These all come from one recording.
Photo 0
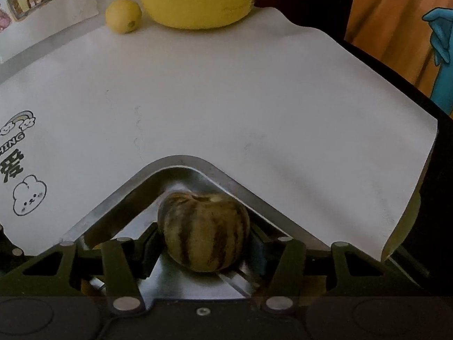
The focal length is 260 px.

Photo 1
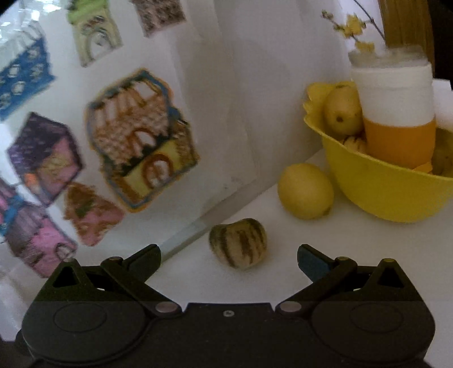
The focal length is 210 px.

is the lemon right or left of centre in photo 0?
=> left
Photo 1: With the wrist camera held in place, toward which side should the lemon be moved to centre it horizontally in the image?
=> left
